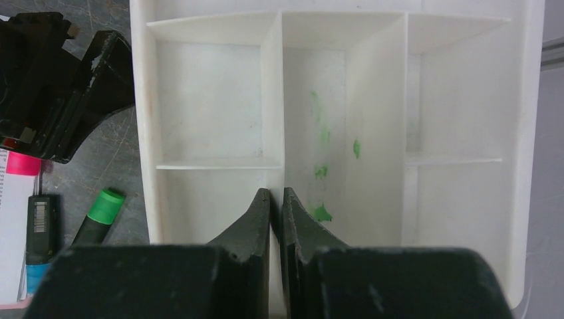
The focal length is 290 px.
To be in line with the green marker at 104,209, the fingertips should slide 193 millimeters left.
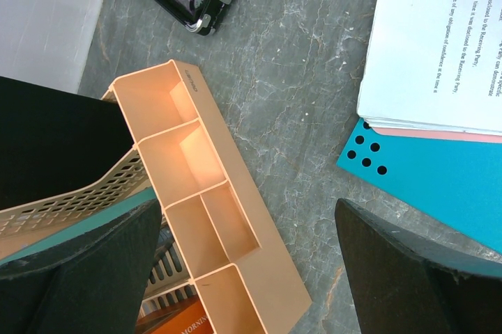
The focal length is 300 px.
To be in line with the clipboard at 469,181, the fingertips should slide 170 millimeters right.
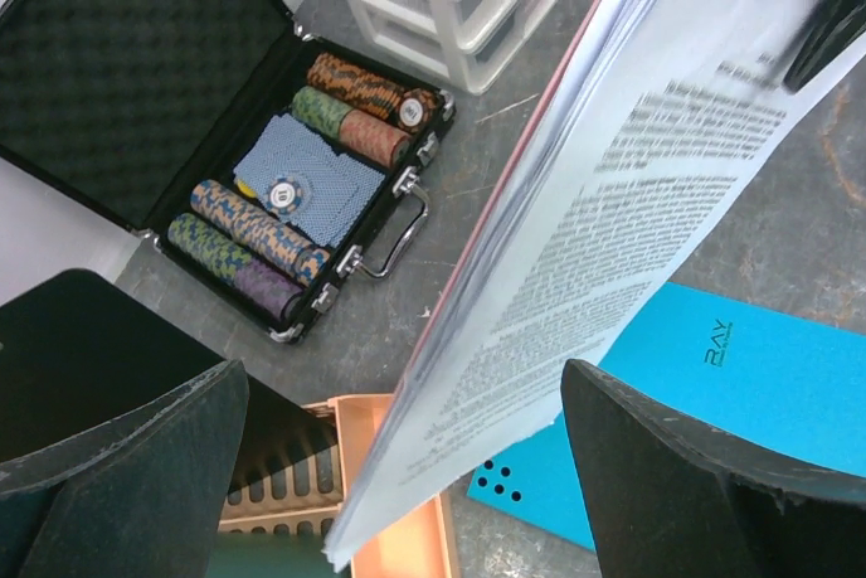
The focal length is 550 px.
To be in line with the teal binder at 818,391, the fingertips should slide 324 millimeters right.
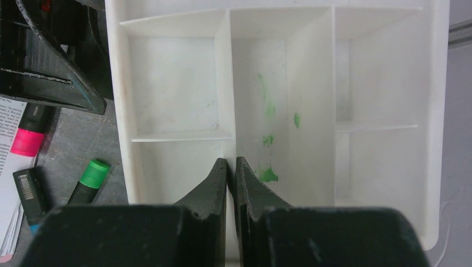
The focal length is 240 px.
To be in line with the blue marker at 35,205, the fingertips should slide 258 millimeters left.
